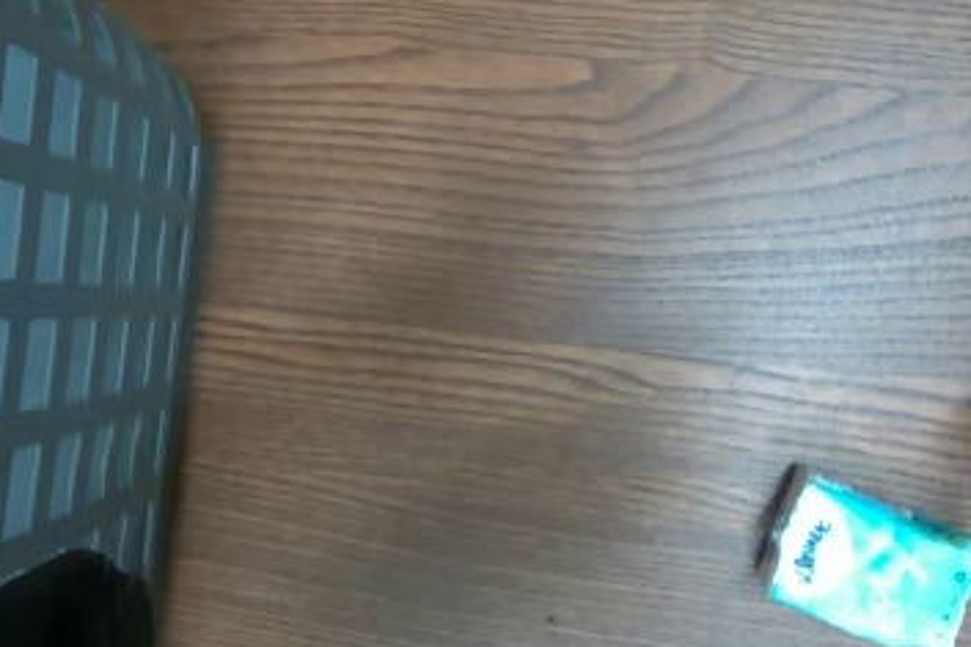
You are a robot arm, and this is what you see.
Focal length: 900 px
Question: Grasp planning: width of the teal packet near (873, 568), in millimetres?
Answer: About 49 mm.

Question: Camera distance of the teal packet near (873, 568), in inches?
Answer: About 13.5 in.

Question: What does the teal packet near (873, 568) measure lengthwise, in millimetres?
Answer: About 76 mm.

